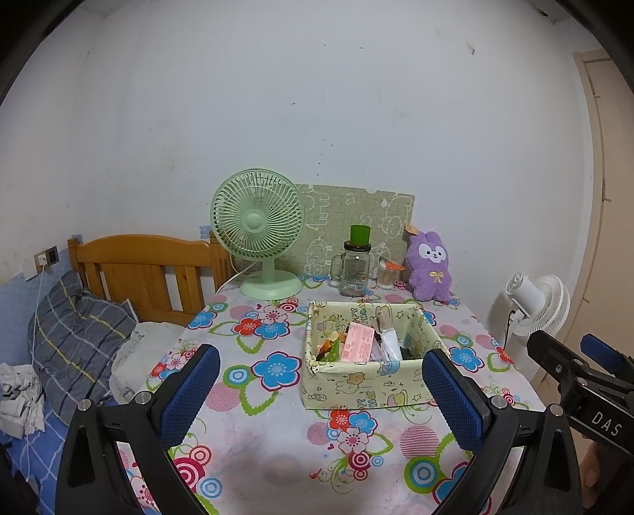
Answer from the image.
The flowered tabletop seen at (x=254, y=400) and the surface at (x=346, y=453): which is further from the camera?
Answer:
the flowered tabletop seen at (x=254, y=400)
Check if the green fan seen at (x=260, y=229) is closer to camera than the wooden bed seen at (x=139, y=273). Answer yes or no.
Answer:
yes
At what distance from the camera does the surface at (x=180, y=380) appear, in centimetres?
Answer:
~7.4 cm
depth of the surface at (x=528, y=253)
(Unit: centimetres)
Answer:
~73.0 cm
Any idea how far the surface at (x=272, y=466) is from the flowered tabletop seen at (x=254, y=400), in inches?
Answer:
~4.5 in
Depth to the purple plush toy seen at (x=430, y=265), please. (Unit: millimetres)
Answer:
~637 mm
